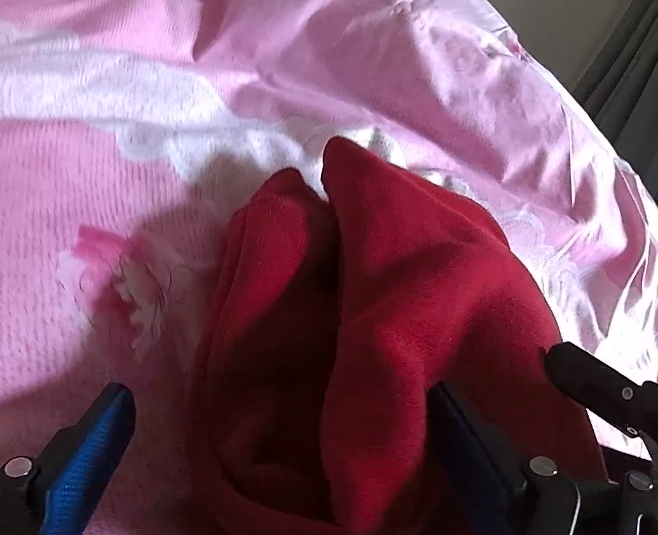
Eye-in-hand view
Tell me the distance from the camera to the spot at pixel (x=571, y=88). (Unit: cm) Roughly is fine. Digits only. 196
Tell me the distance from the camera to the folded red garment at (x=386, y=357). (Unit: cm) Roughly is fine. Digits only. 10
Tell me the distance from the camera to the pink duvet at (x=30, y=243). (Unit: cm) Roughly is fine. Digits only. 11
Tell me the distance from the camera to the spot at pixel (x=379, y=316). (Unit: cm) Roughly is fine. Digits only. 11
Tell me the distance from the camera to the spot at pixel (x=161, y=515). (Unit: cm) Roughly is fine. Digits only. 10
